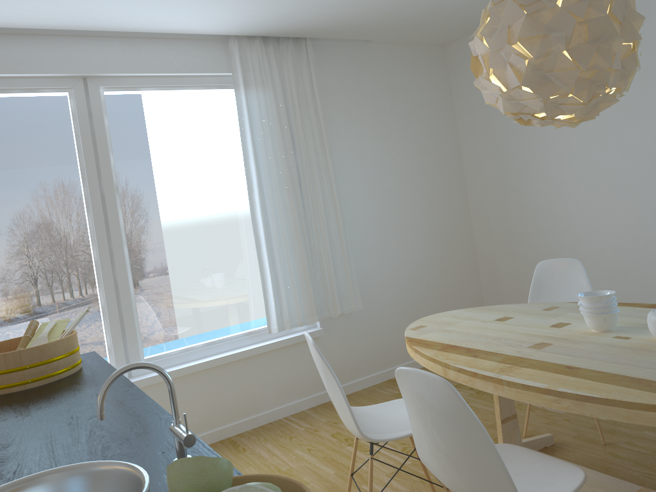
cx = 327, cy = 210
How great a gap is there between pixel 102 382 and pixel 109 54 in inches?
94.8

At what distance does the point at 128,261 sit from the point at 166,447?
2589 mm

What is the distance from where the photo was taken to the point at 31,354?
1.97m

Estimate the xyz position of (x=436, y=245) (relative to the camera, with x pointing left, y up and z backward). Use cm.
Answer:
(-93, -30, -487)

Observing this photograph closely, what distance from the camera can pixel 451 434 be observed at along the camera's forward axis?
1.63 metres

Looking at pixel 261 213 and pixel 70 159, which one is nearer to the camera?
pixel 70 159

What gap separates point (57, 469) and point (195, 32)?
10.3 ft

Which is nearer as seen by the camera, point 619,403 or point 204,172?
point 619,403

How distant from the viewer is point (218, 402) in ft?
12.4

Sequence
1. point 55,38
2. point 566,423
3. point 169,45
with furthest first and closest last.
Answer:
point 169,45, point 55,38, point 566,423

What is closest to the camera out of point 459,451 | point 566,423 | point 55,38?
point 459,451

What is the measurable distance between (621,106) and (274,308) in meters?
2.72

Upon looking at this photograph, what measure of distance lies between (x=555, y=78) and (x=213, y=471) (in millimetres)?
1837

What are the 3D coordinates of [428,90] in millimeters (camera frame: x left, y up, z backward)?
(-877, 1046, -4961)

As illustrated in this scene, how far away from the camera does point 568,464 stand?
1832 mm

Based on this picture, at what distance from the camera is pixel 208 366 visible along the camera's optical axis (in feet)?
12.2

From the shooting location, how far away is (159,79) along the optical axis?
3807mm

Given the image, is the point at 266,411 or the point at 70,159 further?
the point at 266,411

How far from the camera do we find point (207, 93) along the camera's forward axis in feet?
13.2

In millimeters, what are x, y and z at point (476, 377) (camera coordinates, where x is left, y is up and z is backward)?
(-550, -621, -2104)

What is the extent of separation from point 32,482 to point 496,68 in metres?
1.92

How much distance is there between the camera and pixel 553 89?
6.73 ft

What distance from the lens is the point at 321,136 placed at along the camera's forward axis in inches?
169
